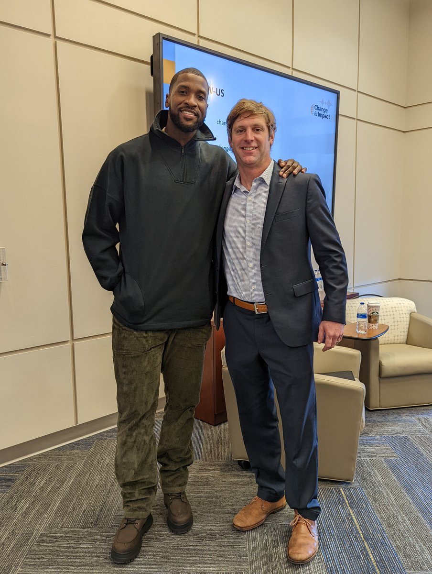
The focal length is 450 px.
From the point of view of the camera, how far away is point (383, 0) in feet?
15.6

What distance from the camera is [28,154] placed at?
2539mm

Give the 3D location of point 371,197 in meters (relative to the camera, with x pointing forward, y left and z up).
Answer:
(4.97, -1.71, 0.98)

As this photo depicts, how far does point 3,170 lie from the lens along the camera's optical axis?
8.05 ft

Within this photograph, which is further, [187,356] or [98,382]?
[98,382]

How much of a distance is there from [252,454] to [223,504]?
14.9 inches

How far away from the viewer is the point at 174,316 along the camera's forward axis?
1898 mm

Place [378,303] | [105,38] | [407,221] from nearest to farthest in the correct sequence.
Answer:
1. [105,38]
2. [378,303]
3. [407,221]

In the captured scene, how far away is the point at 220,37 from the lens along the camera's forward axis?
11.0ft

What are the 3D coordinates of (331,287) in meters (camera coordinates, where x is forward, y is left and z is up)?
(1.78, -0.46, 0.00)

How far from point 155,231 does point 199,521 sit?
1.34 metres

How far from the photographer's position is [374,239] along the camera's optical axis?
509 centimetres

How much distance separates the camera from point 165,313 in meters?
1.88

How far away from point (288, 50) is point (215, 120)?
127 centimetres

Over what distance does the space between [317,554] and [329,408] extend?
0.67 m

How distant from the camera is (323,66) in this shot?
13.8 ft

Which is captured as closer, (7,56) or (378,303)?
(7,56)

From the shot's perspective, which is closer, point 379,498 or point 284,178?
point 284,178

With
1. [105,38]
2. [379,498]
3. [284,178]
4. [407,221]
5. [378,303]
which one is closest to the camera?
[284,178]

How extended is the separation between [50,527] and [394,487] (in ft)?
5.61

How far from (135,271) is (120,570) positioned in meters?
1.19

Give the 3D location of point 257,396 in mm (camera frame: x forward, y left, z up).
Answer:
(1960, -182, -477)

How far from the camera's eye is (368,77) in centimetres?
472
